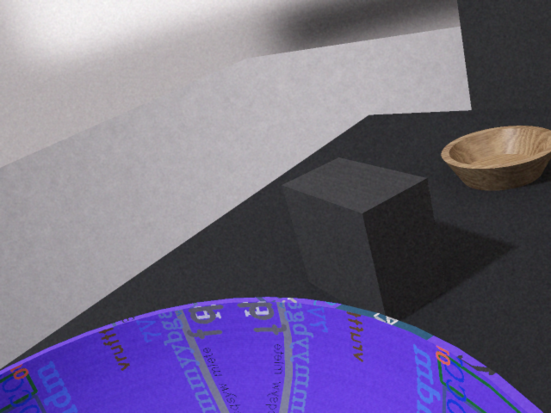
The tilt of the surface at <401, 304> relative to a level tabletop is 90°.
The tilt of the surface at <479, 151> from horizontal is 61°.
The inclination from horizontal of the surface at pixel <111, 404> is 72°.
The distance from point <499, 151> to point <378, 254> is 0.180 meters.
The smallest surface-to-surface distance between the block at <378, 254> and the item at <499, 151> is 0.078 meters.
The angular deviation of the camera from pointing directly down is 67°.
